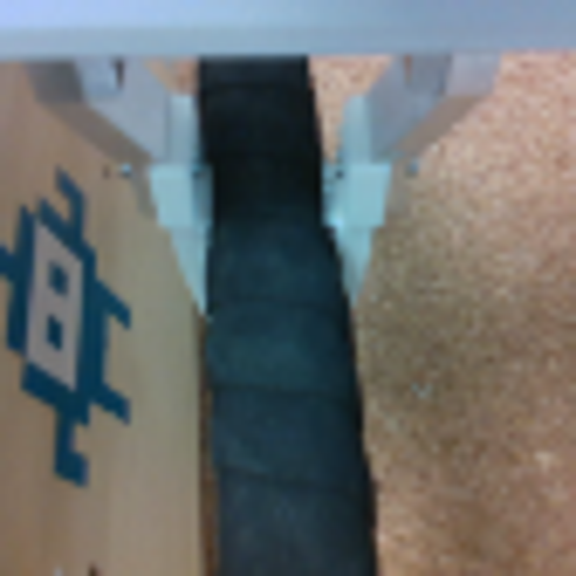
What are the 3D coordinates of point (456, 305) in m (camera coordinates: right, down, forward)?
(0.065, 0.007, 0.291)

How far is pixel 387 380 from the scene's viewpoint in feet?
0.933

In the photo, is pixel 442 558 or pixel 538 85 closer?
pixel 442 558

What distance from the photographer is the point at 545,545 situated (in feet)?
0.809

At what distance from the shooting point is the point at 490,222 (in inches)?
11.94

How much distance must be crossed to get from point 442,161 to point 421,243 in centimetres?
4.2

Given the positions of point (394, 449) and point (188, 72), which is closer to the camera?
point (394, 449)

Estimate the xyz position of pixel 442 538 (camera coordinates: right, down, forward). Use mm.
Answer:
(52, 88, 255)

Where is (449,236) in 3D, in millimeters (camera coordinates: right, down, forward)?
(65, -22, 305)

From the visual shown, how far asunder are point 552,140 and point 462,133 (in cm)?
3.8

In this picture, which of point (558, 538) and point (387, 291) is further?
point (387, 291)

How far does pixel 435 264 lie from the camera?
30.1 cm

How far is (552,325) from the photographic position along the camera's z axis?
0.279m

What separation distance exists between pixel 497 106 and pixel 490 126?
1.2cm

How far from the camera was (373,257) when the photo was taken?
1.016ft

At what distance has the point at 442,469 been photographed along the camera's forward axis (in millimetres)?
265

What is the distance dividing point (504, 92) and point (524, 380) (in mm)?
137

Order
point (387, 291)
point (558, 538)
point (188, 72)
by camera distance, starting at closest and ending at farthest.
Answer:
point (558, 538) < point (387, 291) < point (188, 72)

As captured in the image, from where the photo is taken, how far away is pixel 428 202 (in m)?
0.315

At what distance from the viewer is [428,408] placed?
10.85 inches

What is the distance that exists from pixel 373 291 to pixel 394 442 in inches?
2.53

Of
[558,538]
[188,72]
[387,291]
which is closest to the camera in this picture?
[558,538]

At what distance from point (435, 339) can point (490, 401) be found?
0.105 ft
